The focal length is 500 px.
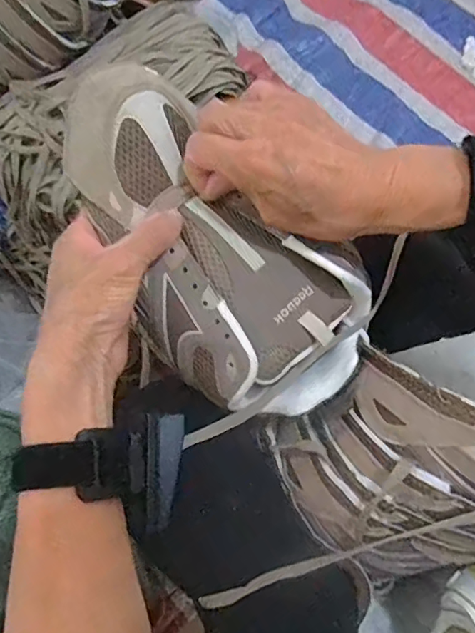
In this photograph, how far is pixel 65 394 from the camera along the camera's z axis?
0.255 metres

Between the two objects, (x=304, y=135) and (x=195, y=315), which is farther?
(x=195, y=315)

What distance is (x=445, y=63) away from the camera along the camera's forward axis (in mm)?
914

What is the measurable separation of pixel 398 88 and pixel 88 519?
3.004 feet

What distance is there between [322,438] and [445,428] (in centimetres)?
8.7

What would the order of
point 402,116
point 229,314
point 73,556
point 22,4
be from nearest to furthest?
point 73,556, point 229,314, point 22,4, point 402,116

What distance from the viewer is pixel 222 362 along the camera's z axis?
30.6 cm

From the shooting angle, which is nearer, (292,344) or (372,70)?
(292,344)

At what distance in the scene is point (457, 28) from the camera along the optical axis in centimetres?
91.7

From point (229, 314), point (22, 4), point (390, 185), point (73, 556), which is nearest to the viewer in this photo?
point (73, 556)

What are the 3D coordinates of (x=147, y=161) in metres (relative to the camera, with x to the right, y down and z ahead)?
(-0.054, -0.094, 0.306)

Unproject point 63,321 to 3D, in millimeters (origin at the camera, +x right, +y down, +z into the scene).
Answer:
(-91, 2, 264)

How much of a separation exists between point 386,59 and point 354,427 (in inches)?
32.82

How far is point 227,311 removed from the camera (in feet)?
0.977

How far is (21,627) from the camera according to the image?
212 millimetres

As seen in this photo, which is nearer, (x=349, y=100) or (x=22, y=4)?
(x=22, y=4)

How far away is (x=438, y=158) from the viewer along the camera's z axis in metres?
0.265

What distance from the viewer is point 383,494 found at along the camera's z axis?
0.993 feet

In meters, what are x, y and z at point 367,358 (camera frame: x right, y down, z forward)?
(0.090, 0.029, 0.346)

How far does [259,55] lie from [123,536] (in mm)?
888

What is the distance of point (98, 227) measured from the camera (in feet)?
1.010

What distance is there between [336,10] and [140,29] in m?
0.557

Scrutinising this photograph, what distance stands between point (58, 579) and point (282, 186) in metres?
0.216
